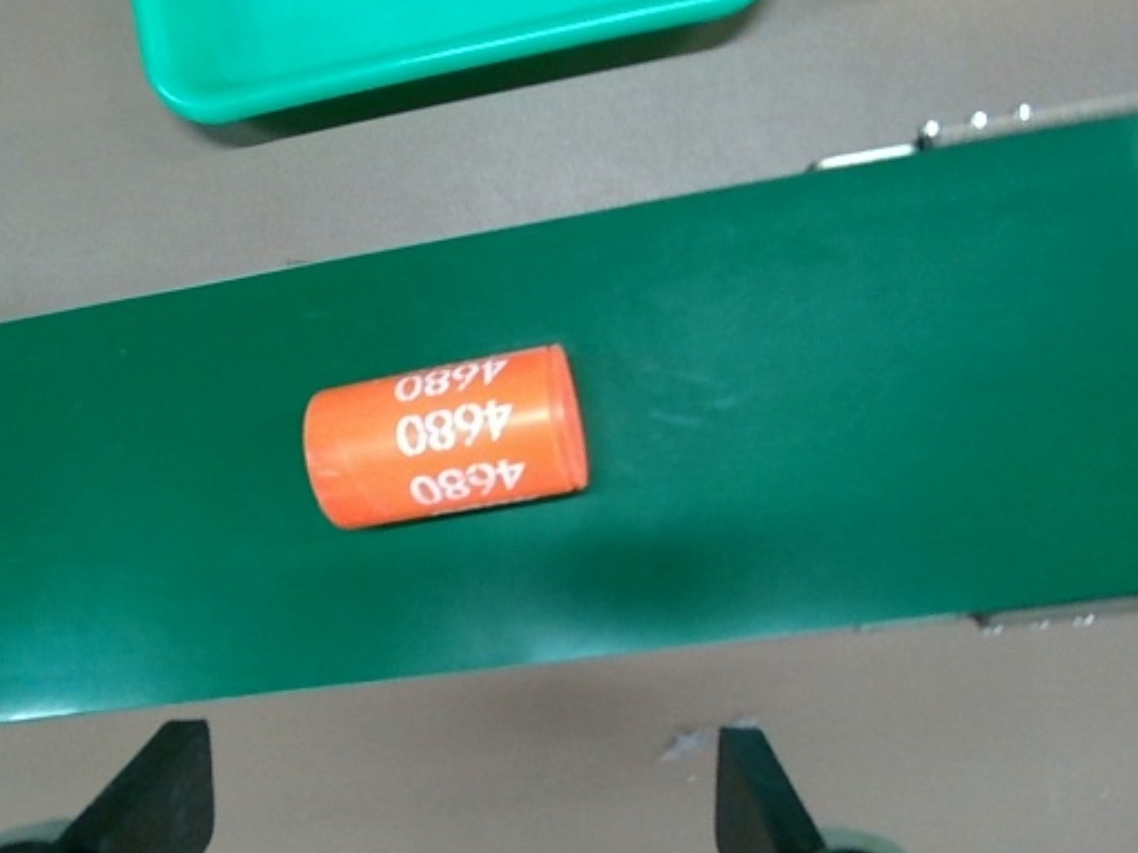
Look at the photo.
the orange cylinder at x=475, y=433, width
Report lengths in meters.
It measures about 0.046 meters.

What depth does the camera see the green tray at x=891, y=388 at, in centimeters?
Roughly 27.6 centimeters from the viewpoint.

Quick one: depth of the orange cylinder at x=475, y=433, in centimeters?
26.1 centimeters or so.

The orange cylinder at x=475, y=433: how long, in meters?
About 0.086 meters.

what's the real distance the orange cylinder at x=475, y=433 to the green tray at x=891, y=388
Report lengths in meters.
Straight line: 0.134 meters.

